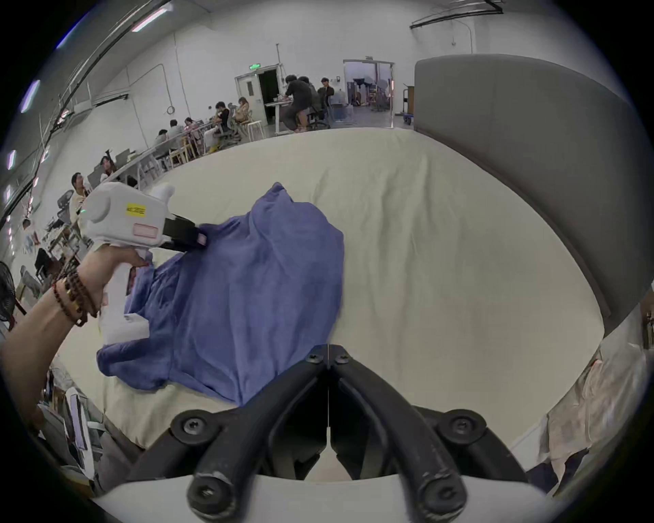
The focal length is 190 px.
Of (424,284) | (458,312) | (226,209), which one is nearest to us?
(458,312)

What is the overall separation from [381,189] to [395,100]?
24.186ft

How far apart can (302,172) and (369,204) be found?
274 mm

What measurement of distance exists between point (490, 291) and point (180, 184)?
44.99 inches

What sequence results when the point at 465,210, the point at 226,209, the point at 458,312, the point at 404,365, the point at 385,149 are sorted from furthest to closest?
the point at 385,149 → the point at 226,209 → the point at 465,210 → the point at 458,312 → the point at 404,365

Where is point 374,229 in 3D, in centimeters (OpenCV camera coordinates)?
(8.2, -5.6, 32.9)

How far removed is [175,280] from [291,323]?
248 mm

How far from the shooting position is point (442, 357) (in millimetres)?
176

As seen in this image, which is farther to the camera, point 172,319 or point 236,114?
point 236,114

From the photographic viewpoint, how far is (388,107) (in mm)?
5214

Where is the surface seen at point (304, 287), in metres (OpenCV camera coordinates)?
(-0.029, 0.034, 0.247)

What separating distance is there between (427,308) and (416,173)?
43.4cm

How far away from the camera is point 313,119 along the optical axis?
3549mm

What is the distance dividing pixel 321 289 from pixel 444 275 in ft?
0.59

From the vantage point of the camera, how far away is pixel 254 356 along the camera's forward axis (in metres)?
0.19

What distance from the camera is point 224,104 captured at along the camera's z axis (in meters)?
2.96

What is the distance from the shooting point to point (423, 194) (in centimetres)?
40.5

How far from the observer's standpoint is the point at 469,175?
0.49m

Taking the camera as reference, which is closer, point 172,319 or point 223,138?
point 172,319

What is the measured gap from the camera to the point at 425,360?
178 millimetres

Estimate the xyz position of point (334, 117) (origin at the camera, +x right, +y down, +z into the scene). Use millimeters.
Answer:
(206, -3933, 4334)

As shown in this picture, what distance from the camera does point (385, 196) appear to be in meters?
0.40

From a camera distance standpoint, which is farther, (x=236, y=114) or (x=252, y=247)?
(x=236, y=114)
